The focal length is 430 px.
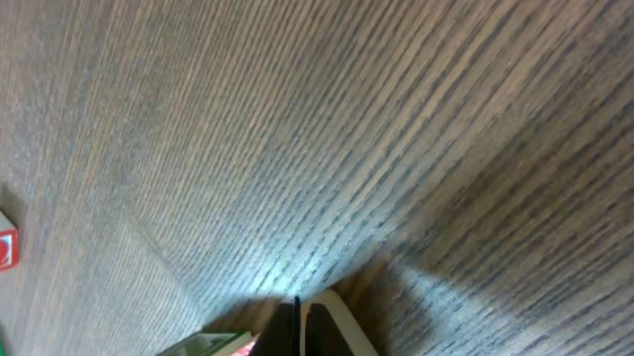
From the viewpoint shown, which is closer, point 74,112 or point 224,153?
point 224,153

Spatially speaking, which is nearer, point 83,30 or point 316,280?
point 316,280

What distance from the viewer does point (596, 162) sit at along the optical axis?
0.275ft

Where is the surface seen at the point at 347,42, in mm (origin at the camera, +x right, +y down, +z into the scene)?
(8, -35, 108)

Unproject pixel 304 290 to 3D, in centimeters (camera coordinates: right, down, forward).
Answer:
(-0.4, 3.5, 13.2)

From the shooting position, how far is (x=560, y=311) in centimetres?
9.3

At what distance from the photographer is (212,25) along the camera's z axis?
0.13 meters

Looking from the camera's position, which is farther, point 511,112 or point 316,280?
point 316,280

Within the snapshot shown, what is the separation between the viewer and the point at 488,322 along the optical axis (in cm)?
10.2

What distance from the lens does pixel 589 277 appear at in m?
0.09

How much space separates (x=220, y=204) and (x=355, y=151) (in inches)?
2.23

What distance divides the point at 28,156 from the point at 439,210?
225 millimetres

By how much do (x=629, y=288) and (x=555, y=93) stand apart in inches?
1.60

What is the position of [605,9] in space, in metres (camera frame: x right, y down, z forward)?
(0.053, -0.031, 0.079)

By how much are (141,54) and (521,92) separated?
0.426 feet

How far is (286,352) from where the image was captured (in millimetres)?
70

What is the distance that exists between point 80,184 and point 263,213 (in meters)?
0.12

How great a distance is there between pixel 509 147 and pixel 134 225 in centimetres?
14.9

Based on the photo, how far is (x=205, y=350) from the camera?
139 mm

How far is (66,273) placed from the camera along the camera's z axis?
225mm

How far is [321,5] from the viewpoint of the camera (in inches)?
4.35

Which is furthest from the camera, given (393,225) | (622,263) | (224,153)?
(224,153)

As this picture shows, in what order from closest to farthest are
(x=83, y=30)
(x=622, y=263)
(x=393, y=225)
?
1. (x=622, y=263)
2. (x=393, y=225)
3. (x=83, y=30)
